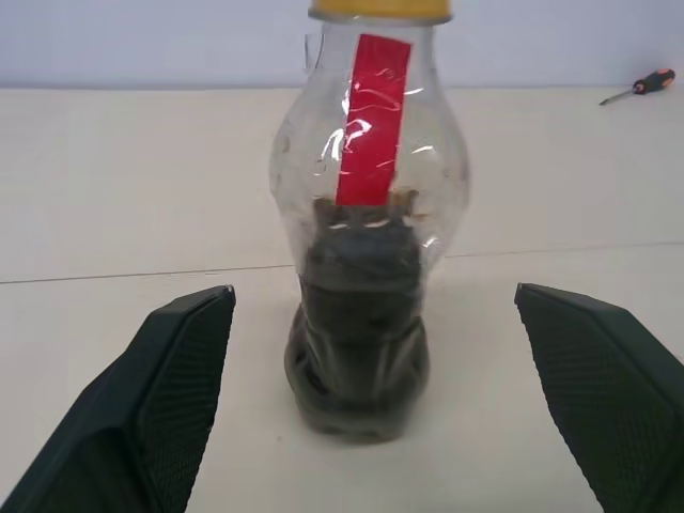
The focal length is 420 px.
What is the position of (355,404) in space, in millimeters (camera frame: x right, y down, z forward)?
(5, 56, 161)

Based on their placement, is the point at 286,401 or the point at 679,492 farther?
the point at 286,401

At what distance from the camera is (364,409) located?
163mm

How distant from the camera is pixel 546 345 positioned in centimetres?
8.9

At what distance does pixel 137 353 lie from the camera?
6.7cm

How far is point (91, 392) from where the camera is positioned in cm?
6.1

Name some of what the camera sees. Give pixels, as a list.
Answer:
- dark drink (357, 342)

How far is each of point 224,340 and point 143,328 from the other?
2.4 cm

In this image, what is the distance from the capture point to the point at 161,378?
6.3 centimetres

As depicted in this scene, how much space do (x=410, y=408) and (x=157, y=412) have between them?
147mm

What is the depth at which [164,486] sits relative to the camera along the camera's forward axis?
2.50 inches

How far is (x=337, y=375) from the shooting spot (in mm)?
153

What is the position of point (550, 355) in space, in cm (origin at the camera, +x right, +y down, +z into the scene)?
(4.4, 2.0, 8.7)

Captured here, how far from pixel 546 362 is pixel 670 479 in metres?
0.032

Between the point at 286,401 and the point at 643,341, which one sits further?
the point at 286,401

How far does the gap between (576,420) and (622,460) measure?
0.039 ft

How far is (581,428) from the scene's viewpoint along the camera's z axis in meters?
0.076

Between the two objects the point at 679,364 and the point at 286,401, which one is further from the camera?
the point at 286,401
